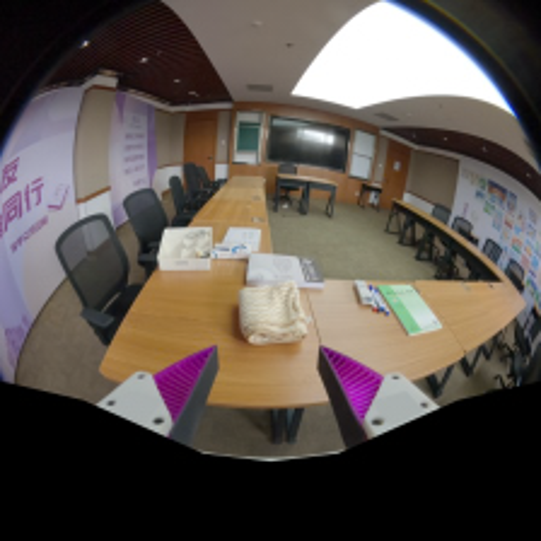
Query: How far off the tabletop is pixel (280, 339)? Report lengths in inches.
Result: 0.7 inches.
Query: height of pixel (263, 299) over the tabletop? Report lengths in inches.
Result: 2.3 inches.
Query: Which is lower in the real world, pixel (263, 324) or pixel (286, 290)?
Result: Pixel (263, 324).
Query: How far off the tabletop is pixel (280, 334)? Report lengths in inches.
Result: 1.4 inches.
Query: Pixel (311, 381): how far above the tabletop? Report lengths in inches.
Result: 0.0 inches.
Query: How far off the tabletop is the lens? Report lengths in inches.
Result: 17.4 inches.
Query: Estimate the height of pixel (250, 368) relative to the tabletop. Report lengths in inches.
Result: 0.0 inches.
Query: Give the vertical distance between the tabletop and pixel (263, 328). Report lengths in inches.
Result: 1.9 inches.
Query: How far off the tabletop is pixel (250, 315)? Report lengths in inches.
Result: 2.3 inches.
